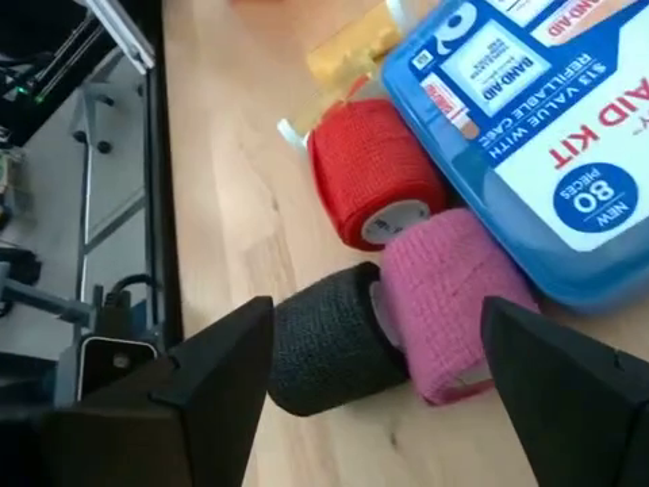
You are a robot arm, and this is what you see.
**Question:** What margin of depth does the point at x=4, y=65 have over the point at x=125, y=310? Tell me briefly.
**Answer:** By about 11.6 in.

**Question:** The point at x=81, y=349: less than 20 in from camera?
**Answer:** yes

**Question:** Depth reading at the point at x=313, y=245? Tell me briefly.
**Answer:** Approximately 9.5 in.

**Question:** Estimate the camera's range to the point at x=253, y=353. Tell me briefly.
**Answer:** That's 3.5 in.

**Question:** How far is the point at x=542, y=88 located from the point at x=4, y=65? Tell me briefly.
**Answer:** ~26.5 in

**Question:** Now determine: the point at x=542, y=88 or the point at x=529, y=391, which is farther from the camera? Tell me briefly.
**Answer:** The point at x=542, y=88 is further.

